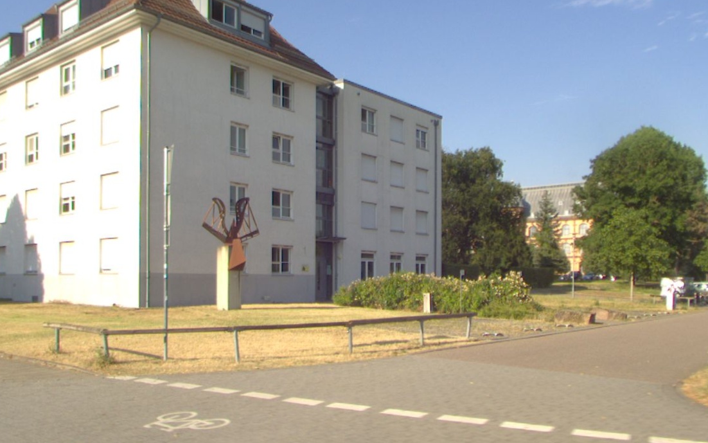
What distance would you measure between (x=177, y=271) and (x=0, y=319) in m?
8.39

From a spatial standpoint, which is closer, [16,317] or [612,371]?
[612,371]

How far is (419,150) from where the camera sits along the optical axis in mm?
41988

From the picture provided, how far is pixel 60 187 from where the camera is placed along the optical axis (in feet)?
98.2

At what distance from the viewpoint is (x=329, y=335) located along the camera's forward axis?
16.3 metres

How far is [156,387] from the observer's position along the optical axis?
28.4 ft

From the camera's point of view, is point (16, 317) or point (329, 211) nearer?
point (16, 317)

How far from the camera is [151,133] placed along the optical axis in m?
26.1

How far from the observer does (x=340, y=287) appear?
116 feet

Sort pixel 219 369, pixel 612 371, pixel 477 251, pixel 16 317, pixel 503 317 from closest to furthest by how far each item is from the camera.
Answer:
1. pixel 219 369
2. pixel 612 371
3. pixel 16 317
4. pixel 503 317
5. pixel 477 251

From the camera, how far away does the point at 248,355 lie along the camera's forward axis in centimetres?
1195

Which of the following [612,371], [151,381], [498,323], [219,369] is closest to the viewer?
[151,381]

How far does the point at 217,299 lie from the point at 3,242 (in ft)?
53.4

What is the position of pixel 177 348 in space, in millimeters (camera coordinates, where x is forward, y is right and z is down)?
(12675, -3630, 2489)

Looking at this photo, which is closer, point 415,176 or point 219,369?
point 219,369

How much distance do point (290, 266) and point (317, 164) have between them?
5.60 m

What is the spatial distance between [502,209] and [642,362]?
6327 centimetres

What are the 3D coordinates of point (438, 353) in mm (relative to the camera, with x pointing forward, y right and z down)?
(13272, 1785, 2699)

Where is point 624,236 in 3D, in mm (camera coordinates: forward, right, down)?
(38270, 16129, 929)

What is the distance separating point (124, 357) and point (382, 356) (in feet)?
16.4

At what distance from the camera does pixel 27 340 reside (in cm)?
1374

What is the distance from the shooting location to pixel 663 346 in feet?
54.3

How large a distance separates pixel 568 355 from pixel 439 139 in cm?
3141
